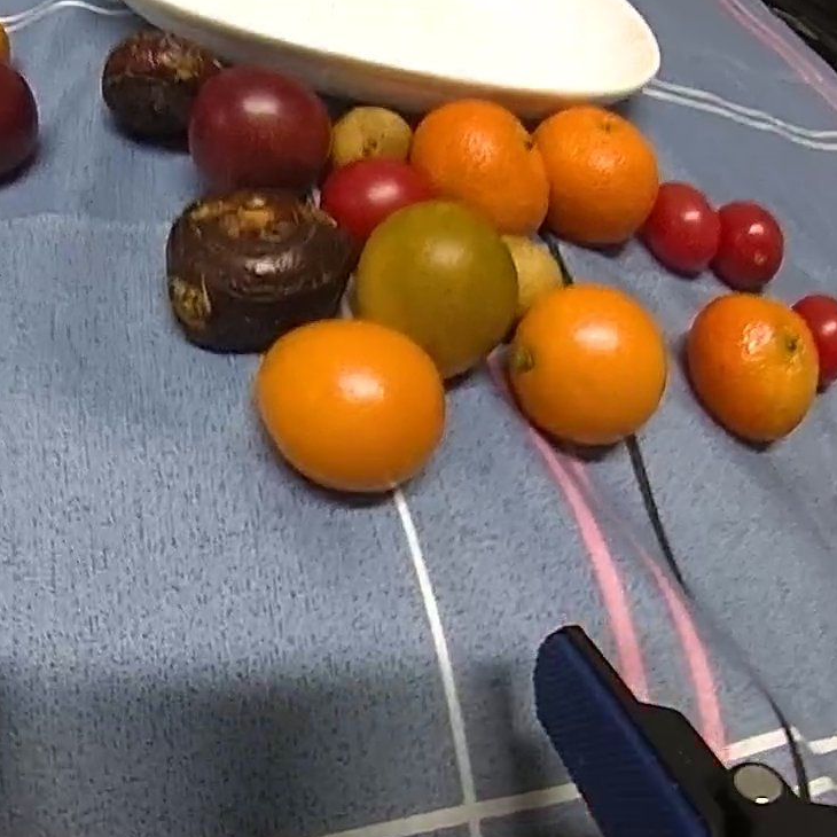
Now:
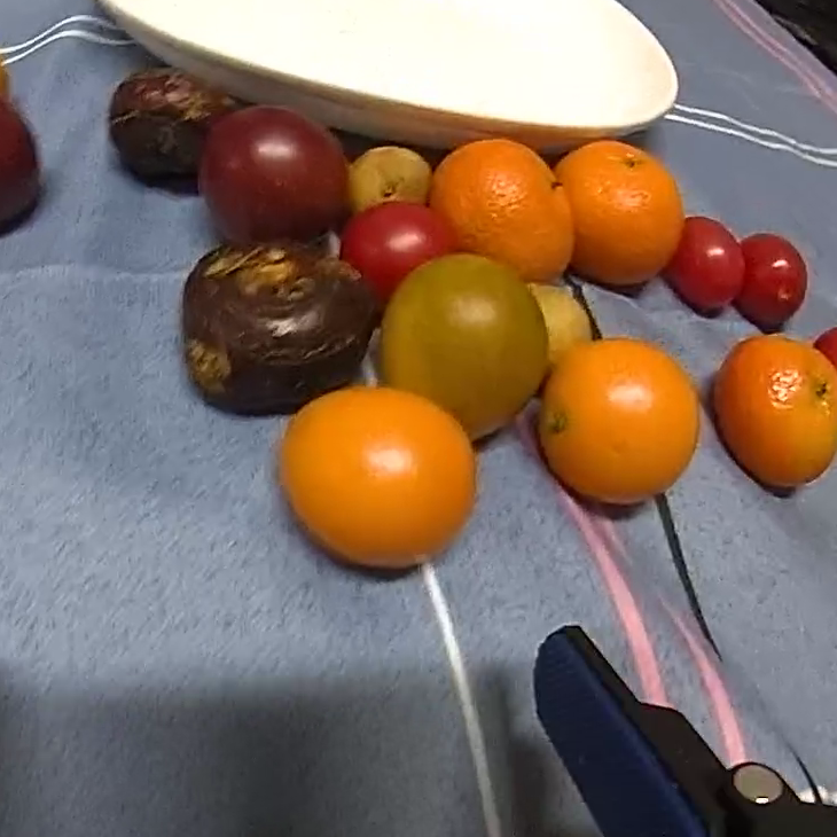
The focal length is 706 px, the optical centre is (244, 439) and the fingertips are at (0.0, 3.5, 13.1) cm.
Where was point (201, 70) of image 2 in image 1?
[193, 35]
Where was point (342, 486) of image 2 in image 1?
[315, 413]
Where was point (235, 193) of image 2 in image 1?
[221, 147]
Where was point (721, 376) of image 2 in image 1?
[694, 331]
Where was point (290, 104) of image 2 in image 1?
[277, 66]
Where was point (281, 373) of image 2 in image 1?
[260, 309]
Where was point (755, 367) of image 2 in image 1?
[726, 322]
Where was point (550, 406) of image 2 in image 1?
[520, 346]
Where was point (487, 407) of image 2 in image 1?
[457, 343]
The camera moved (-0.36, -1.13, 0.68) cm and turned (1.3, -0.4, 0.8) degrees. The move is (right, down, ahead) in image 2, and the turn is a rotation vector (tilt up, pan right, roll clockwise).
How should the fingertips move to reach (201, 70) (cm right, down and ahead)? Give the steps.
Match in image 1: (193, 35)
Lens distortion: too large to triangulate
Estimated depth ≈ 20.0 cm
Right of the camera ≈ -1.4 cm
Down from the camera ≈ -11.6 cm
From the fingertips = (right, down, depth) - fingertips = (-1.4, -11.6, 20.0) - (0.0, 3.5, 13.1) = (-1.4, -15.1, 6.9) cm
If I closed now, would that point be between the fingertips? no
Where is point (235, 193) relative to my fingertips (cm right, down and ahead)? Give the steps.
Match in image 1: (221, 147)
Lens distortion: too large to triangulate
Estimated depth ≈ 16.6 cm
Right of the camera ≈ -0.2 cm
Down from the camera ≈ -6.0 cm
From the fingertips = (right, down, depth) - fingertips = (-0.2, -6.0, 16.6) - (0.0, 3.5, 13.1) = (-0.2, -9.5, 3.5) cm
If I closed now, would that point be between the fingertips? no
